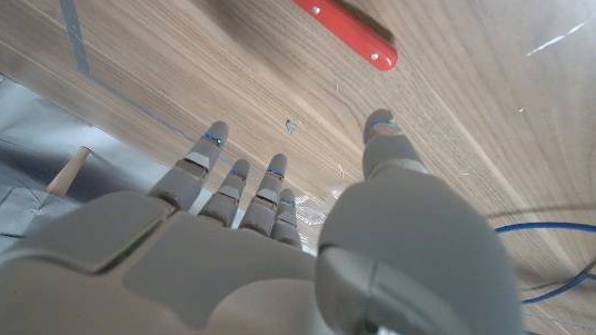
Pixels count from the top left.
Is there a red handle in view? yes
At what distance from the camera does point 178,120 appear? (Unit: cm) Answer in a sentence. The photo places point 178,120 at a depth of 41.3 centimeters.
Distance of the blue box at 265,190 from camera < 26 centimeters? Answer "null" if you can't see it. null
